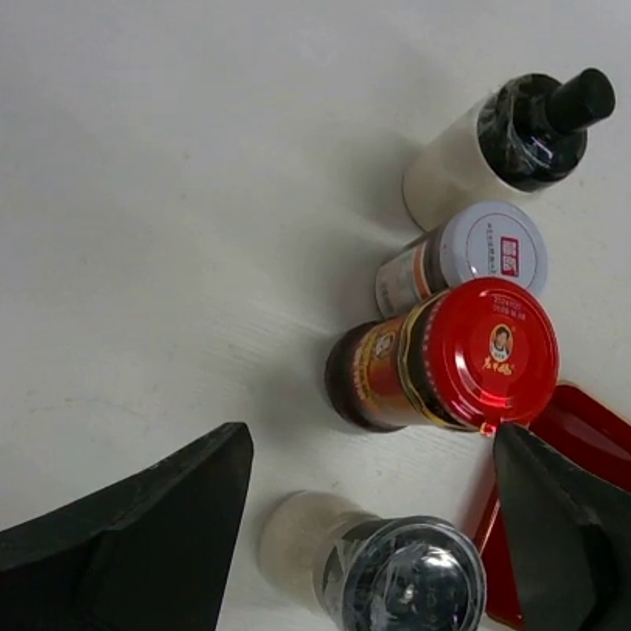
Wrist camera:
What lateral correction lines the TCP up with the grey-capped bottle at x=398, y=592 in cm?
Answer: 0.8 centimeters to the right.
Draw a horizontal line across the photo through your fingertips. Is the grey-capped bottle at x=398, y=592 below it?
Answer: Yes.
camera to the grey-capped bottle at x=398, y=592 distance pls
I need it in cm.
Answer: About 22.6 centimeters.
